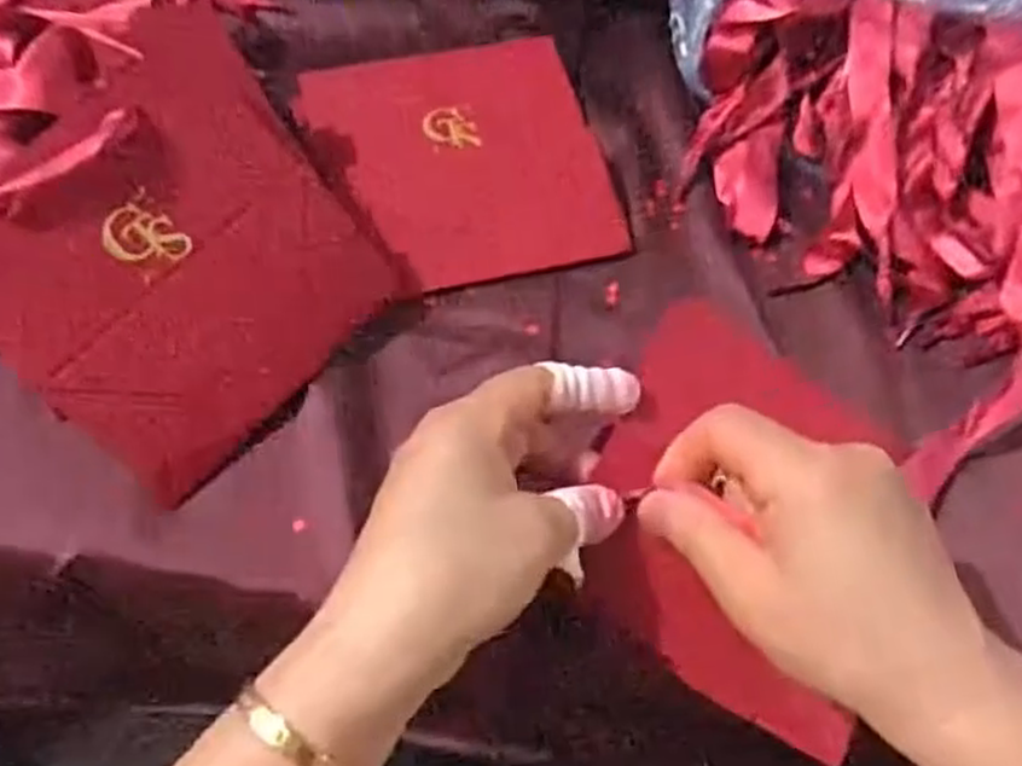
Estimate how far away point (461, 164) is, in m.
0.466
